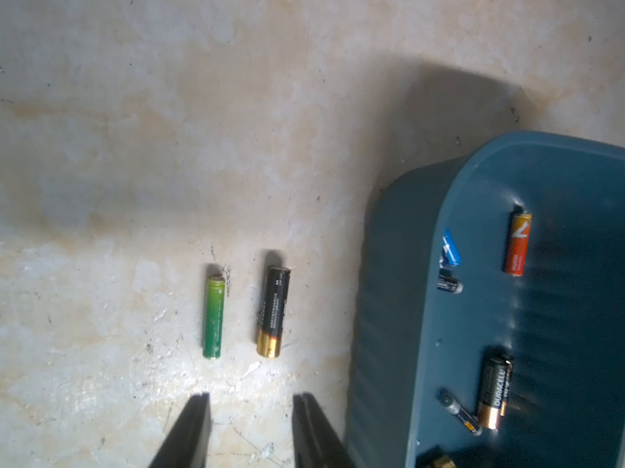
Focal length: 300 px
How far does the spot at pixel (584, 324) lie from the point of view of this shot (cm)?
Somewhere near 23.7 cm.

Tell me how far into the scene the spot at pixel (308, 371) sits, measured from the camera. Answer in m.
Looks like 0.196 m.

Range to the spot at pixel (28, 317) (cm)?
Around 12.5 cm.

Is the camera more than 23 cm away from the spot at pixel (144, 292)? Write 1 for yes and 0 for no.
0

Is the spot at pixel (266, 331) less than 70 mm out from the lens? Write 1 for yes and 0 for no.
0

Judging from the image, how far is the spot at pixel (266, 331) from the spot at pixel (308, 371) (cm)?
About 4.8 cm apart.

